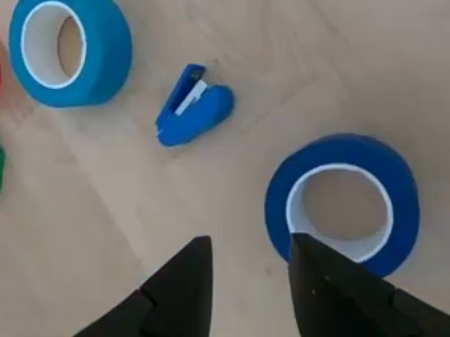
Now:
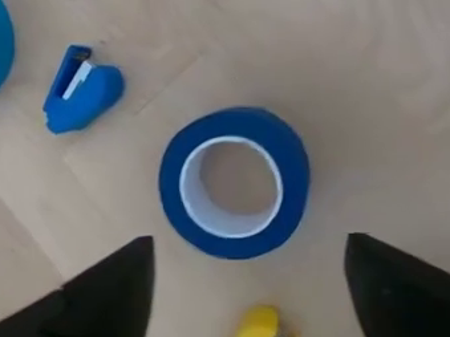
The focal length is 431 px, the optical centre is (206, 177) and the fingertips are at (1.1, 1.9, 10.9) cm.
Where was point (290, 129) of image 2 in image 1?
[402, 160]
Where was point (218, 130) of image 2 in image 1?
[331, 157]
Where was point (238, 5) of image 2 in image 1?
[359, 35]
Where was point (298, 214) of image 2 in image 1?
[409, 245]
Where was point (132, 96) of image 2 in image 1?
[240, 115]
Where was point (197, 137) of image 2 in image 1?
[309, 162]
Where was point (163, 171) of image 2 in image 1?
[271, 193]
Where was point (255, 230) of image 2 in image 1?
[362, 257]
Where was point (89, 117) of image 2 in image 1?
[197, 132]
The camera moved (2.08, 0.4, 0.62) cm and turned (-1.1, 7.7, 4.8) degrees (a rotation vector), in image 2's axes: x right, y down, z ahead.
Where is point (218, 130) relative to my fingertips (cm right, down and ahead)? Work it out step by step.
In image 1: (331, 157)
Lens distortion: small
Without the rotation = (331, 157) rotated by (1.1, -7.7, -4.8) degrees = (268, 142)
Parallax in x = 268 - 218 = 50 px
Pixels from centre = 268 - 206 = 62 px
Depth = (focal length × move right - pixels from centre × move ahead) / parallax = (431 × 2.08 - 62 × 0.62) / 50 = (896.48 - 38.44) / 50 = 858.04 / 50 = 17.2 cm
Right of the camera = (x - centre x) × depth / focal length = (218 - 206) × 17.2 / 431 = 0.5 cm
Down from the camera = (y - centre y) × depth / focal length = (130 - 177) × 17.2 / 431 = -1.9 cm
Offset = (right, down, depth) - fingertips = (0.5, -1.9, 17.2) - (1.1, 1.9, 10.9) = (-0.6, -3.8, 6.3) cm
Between the fingers? no
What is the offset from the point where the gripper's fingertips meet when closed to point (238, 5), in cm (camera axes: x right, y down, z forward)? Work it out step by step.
In image 1: (359, 35)
Lens distortion: small
Without the rotation = (359, 35) rotated by (1.1, -7.7, -4.8) degrees = (285, 21)
Parallax in x = 285 - 238 = 47 px
Pixels from centre = 285 - 206 = 79 px
Depth = (focal length × move right - pixels from centre × move ahead) / parallax = (431 × 2.08 - 79 × 0.62) / 47 = (896.48 - 48.98) / 47 = 847.5 / 47 = 18.0 cm
Right of the camera = (x - centre x) × depth / focal length = (238 - 206) × 18.0 / 431 = 1.3 cm
Down from the camera = (y - centre y) × depth / focal length = (5 - 177) × 18.0 / 431 = -7.2 cm
Offset = (right, down, depth) - fingertips = (1.3, -7.2, 18.0) - (1.1, 1.9, 10.9) = (0.2, -9.1, 7.1) cm
Between the fingers? no
